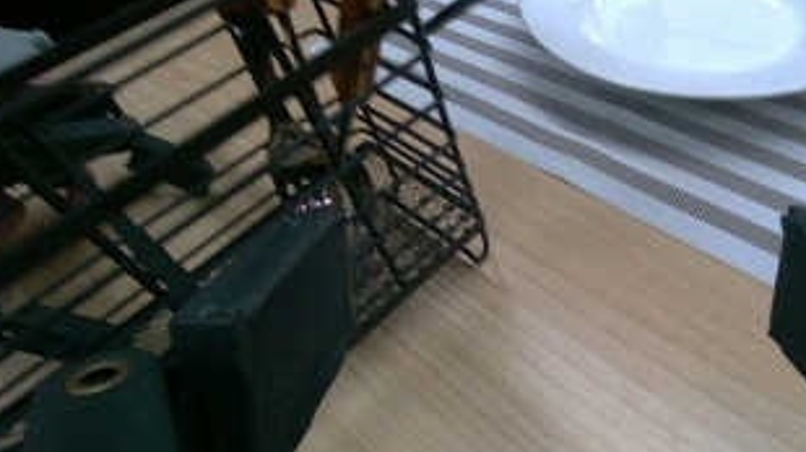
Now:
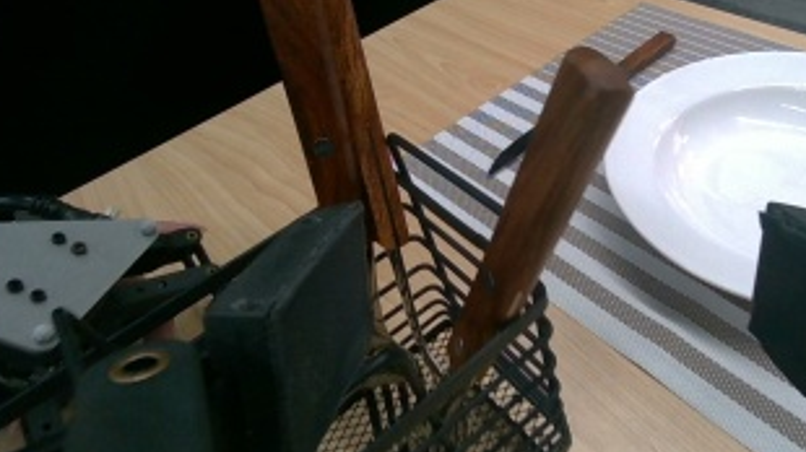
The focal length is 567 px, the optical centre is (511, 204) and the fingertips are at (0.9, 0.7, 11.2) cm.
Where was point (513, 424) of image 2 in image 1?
[423, 221]
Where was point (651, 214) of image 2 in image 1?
[565, 39]
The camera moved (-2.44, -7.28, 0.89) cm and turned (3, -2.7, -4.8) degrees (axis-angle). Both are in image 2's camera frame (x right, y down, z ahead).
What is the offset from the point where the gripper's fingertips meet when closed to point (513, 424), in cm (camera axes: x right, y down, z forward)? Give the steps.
In image 1: (423, 221)
Lens distortion: small
Without the rotation = (423, 221) rotated by (-3, 2.7, 4.8) degrees = (448, 244)
Disparity in y = 244 - 424 = -180 px
Pixels from centre = 244 - 204 = 40 px
Depth = (focal length × move down - pixels from centre × move ahead) / disparity = (567 × (-7.28) - 40 × 0.89) / (-180) = (-4127.76 - 35.6) / (-180) = -4163.36 / (-180) = 23.1 cm
Right of the camera = (x - centre x) × depth / focal length = (513 - 511) × 23.1 / 567 = 0.1 cm
Down from the camera = (y - centre y) × depth / focal length = (424 - 204) × 23.1 / 567 = 9.0 cm
From the fingertips = (right, down, depth) - fingertips = (0.1, 9.0, 23.1) - (0.9, 0.7, 11.2) = (-0.8, 8.3, 11.9) cm
Between the fingers? no
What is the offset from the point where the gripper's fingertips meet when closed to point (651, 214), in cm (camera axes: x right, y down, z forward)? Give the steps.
In image 1: (565, 39)
Lens distortion: small
Without the rotation = (565, 39) rotated by (-3, 2.7, 4.8) degrees = (603, 76)
Disparity in y = 76 - 214 = -138 px
Pixels from centre = 76 - 204 = -128 px
Depth = (focal length × move down - pixels from centre × move ahead) / disparity = (567 × (-7.28) - (-128) × 0.89) / (-138) = (-4127.76 - (-113.92)) / (-138) = -4013.84 / (-138) = 29.1 cm
Right of the camera = (x - centre x) × depth / focal length = (651 - 511) × 29.1 / 567 = 7.2 cm
Down from the camera = (y - centre y) × depth / focal length = (214 - 204) × 29.1 / 567 = 0.5 cm
From the fingertips = (right, down, depth) - fingertips = (7.2, 0.5, 29.1) - (0.9, 0.7, 11.2) = (6.3, -0.2, 17.9) cm
Between the fingers? no
